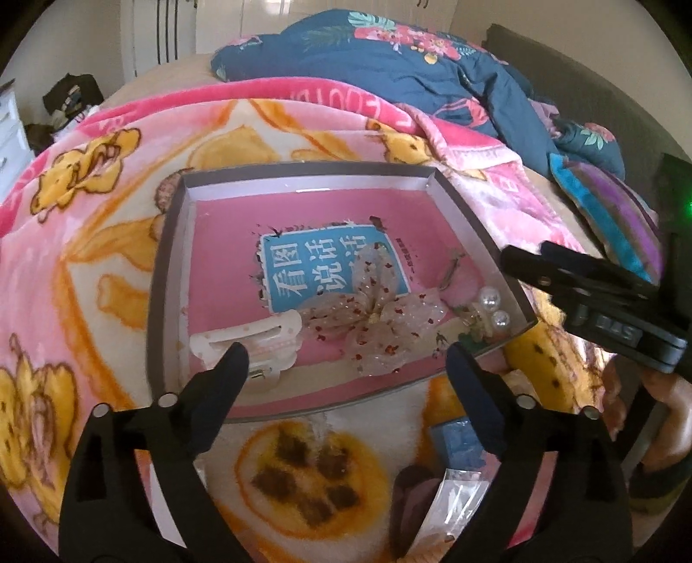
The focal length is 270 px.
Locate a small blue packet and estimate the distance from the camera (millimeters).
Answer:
[454,442], 139 millimeters

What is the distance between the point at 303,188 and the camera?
283mm

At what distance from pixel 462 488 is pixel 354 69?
22.48 inches

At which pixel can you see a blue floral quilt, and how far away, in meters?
(411, 74), 0.387 meters

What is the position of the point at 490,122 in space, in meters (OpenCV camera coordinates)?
(0.347, -0.368, 0.492)

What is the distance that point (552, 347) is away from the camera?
22.5cm

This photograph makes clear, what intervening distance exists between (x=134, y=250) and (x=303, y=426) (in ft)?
0.725

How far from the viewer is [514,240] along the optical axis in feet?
1.015

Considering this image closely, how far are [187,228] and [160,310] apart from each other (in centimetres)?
10.2

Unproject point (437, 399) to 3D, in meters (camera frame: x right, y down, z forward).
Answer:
(0.071, 0.095, 0.182)

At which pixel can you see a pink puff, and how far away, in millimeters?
(467, 284), 252 millimeters

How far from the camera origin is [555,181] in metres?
0.512

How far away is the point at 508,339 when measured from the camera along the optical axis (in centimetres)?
17.9

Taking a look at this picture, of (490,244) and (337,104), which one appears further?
(337,104)

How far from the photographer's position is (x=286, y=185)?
274 millimetres

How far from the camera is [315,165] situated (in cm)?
27.0

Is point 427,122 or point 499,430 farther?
point 427,122

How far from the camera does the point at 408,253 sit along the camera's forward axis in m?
0.257

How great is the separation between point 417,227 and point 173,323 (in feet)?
0.841

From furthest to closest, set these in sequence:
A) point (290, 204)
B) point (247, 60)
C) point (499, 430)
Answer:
point (247, 60) > point (290, 204) > point (499, 430)

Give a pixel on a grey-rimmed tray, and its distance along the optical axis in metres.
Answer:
[169,269], 0.179 metres
